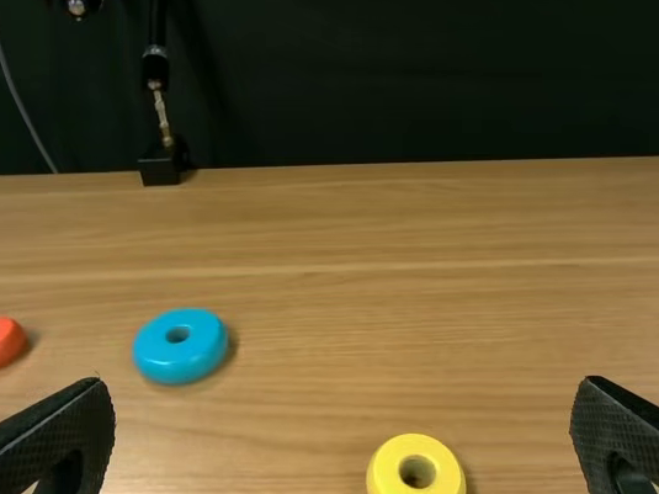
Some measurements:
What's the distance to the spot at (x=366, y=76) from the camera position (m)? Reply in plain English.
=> From the viewpoint of this photo, the spot at (x=366, y=76) is 0.658 m away.
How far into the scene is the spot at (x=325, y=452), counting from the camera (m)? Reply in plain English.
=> The distance between the lens and the spot at (x=325, y=452) is 0.274 m.
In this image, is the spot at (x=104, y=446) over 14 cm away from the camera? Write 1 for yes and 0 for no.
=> 0
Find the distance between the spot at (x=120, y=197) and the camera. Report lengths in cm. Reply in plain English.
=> The spot at (x=120, y=197) appears at a camera distance of 56.9 cm.
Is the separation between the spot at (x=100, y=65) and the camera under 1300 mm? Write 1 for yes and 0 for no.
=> 1
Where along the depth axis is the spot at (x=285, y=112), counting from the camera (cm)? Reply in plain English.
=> In this image, the depth of the spot at (x=285, y=112) is roughly 69.7 cm.
